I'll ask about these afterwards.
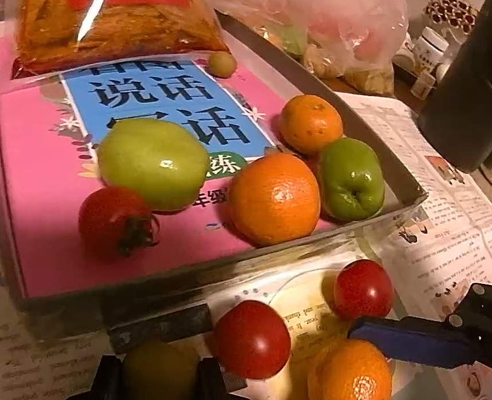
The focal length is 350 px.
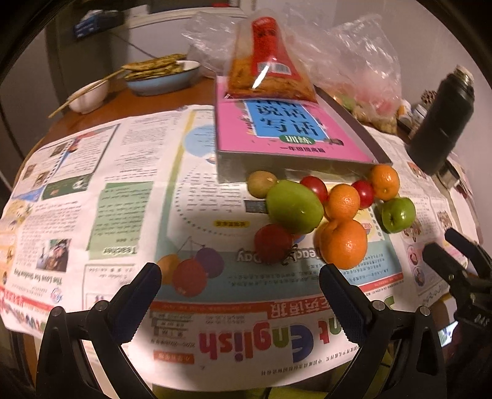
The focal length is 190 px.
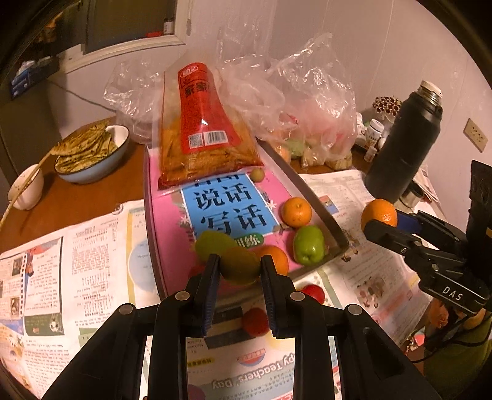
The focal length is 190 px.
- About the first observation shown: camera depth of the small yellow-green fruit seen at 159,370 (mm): 98
